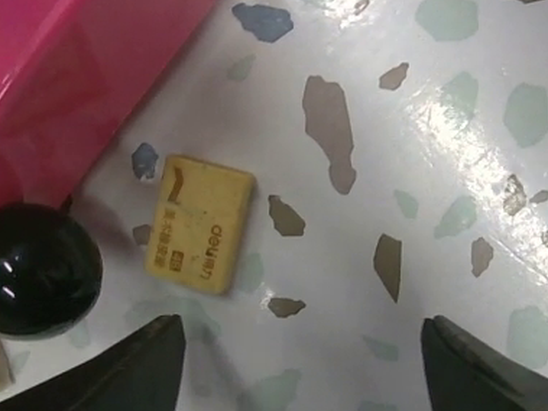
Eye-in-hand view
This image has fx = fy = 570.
[request] Is the pink case at (12,119) to your left, gripper-wise?
[reply] yes
[request] What is the depth value of the pink case at (12,119) in centimeters?
[reply] 10.3 cm
